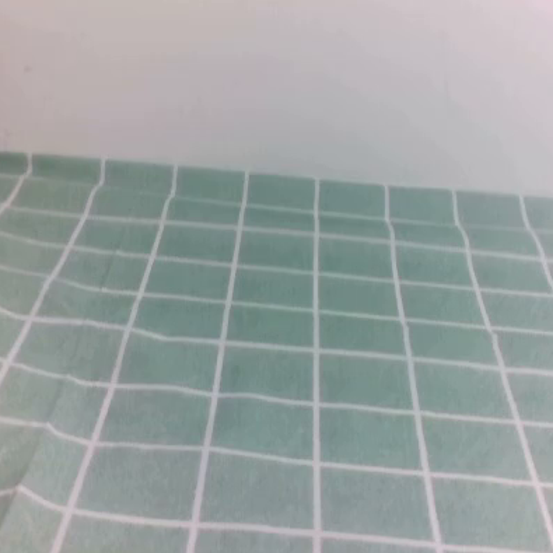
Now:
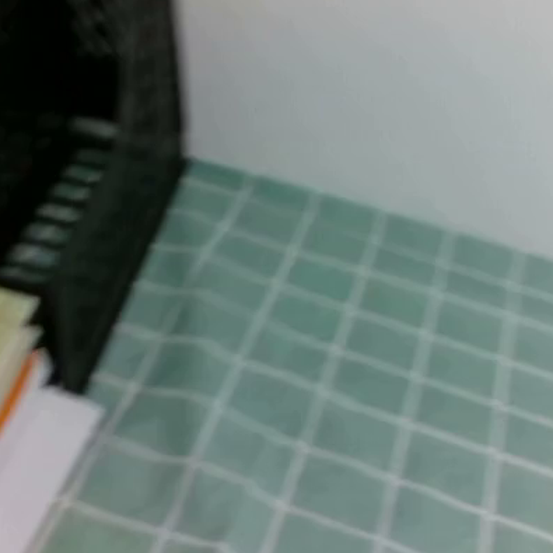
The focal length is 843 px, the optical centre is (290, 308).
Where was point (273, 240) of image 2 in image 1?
[61, 208]
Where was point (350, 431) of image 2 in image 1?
[164, 361]
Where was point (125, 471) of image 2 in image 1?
out of view
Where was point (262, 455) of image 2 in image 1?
[64, 400]
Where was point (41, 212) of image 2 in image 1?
out of view
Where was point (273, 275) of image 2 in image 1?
[64, 238]
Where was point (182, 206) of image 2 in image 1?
out of view
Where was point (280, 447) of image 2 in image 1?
[85, 389]
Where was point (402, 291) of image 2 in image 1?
[207, 231]
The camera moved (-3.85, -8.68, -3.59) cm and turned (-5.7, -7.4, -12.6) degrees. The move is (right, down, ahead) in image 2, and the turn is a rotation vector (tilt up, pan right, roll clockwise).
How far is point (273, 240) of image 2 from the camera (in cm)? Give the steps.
Same point in image 1: (61, 208)
Lens distortion: small
Without the rotation = (61, 208) rotated by (5.7, 7.4, 12.6) degrees = (207, 90)
Disparity in y = 90 - 240 = -150 px
Pixels from centre = 90 - 308 = -218 px
Depth = (focal length * move down - pixels from centre * move ahead) / disparity = (843 * (-8.68) - (-218) * (-3.59)) / (-150) = (-7317.24 - 782.62) / (-150) = -8099.86 / (-150) = 54.0 cm
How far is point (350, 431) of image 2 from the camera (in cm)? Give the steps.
Same point in image 1: (164, 361)
Lens distortion: small
Without the rotation = (164, 361) rotated by (5.7, 7.4, 12.6) degrees = (274, 261)
Disparity in y = 261 - 431 = -170 px
Pixels from centre = 261 - 308 = -47 px
Depth = (focal length * move down - pixels from centre * move ahead) / disparity = (843 * (-8.68) - (-47) * (-3.59)) / (-170) = (-7317.24 - 168.73) / (-170) = -7485.97 / (-170) = 44.0 cm
